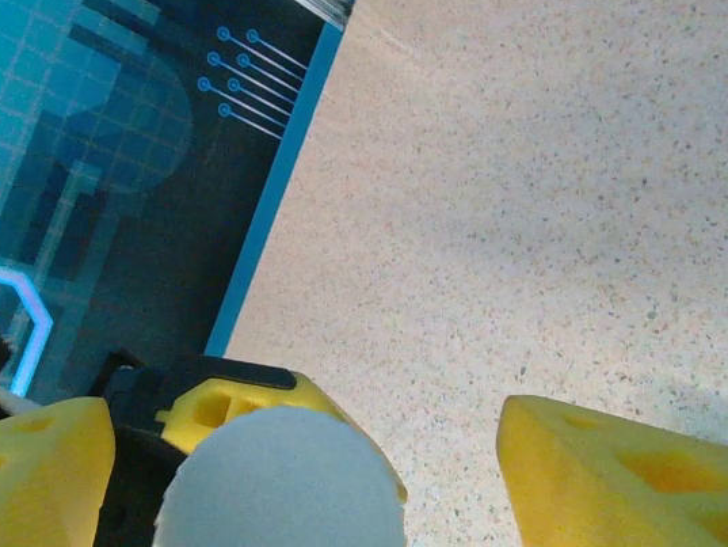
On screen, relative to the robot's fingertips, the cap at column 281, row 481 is lower.
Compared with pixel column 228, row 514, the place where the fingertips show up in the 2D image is higher.
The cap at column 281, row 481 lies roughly 0.010 meters from the fingertips.
